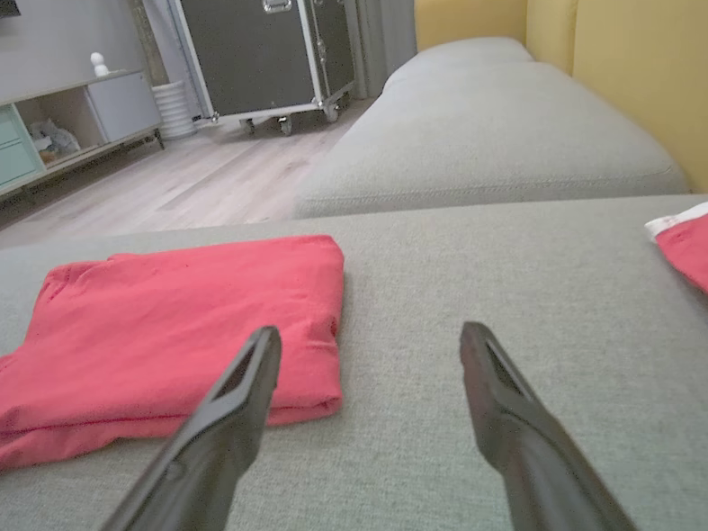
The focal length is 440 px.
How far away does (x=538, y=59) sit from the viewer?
1.906 m

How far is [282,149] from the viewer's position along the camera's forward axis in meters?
2.473

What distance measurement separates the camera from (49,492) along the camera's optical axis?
0.203m

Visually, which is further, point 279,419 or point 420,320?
point 420,320

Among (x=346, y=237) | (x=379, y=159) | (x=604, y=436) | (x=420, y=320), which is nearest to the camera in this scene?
(x=604, y=436)

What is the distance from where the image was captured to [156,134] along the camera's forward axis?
307.2 centimetres

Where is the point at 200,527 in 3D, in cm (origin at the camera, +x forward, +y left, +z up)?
(6.3, 2.3, -3.9)

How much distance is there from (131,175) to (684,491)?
2821 mm

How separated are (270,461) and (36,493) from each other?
117mm

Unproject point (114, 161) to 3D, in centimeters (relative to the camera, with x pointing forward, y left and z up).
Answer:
(294.5, 154.6, 66.8)

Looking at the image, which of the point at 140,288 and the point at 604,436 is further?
the point at 140,288

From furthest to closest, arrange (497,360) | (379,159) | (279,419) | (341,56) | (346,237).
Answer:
(341,56) > (379,159) > (346,237) > (279,419) > (497,360)

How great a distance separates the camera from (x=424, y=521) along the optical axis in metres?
0.162

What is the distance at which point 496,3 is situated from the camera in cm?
238.9

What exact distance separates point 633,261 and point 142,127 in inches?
121.82

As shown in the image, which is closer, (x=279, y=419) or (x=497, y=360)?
(x=497, y=360)

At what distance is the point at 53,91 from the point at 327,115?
1450mm

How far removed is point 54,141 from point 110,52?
944mm

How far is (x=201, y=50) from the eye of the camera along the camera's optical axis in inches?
103.56

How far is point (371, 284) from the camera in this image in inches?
12.05

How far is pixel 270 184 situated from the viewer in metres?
1.959

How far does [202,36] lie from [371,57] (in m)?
1.363

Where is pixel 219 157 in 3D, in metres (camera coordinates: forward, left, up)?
(2.564, 0.757, 0.600)
